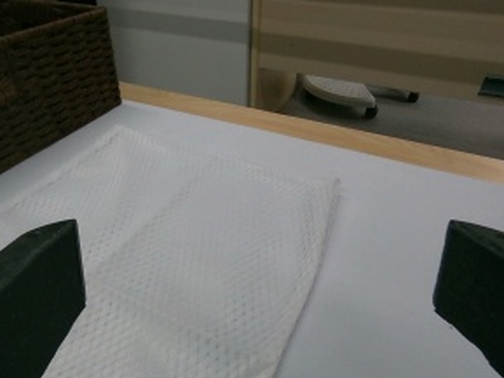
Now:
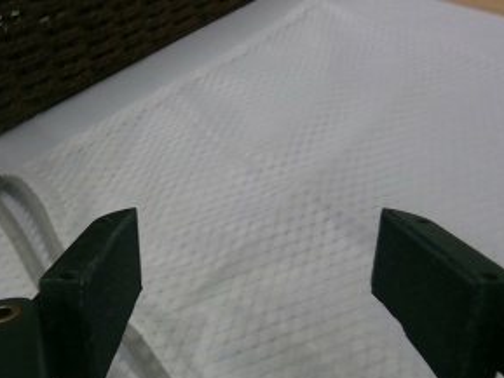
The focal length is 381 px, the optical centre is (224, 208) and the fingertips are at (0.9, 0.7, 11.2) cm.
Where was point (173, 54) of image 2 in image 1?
out of view
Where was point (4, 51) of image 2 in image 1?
out of view
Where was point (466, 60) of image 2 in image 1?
[224, 163]
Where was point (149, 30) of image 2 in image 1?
out of view
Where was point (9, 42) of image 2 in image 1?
out of view
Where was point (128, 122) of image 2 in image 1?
out of view
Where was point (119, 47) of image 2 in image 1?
out of view
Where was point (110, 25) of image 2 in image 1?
out of view
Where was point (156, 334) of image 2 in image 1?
out of view
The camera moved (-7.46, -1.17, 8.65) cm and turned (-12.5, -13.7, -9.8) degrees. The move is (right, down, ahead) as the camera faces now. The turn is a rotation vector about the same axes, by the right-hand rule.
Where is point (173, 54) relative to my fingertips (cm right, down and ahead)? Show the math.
Same point in image 1: out of view, so can't triangulate
Depth by eye: about 30.7 cm
Right of the camera = (x - centre x) * depth / focal length = (173 - 224) * 30.7 / 381 = -4.1 cm
Down from the camera = (y - centre y) * depth / focal length = (54 - 208) * 30.7 / 381 = -12.4 cm
Offset = (right, down, depth) - fingertips = (-4.1, -12.4, 30.7) - (0.9, 0.7, 11.2) = (-5.0, -13.1, 19.5) cm
Between the fingers? no
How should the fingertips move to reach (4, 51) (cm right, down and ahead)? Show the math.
Same point in image 1: out of view, so can't triangulate
Depth by eye: about 23.0 cm
Right of the camera: about -13.4 cm
Down from the camera: about -9.6 cm
Offset = (right, down, depth) - fingertips = (-13.4, -9.6, 23.0) - (0.9, 0.7, 11.2) = (-14.3, -10.3, 11.8) cm
Between the fingers? no
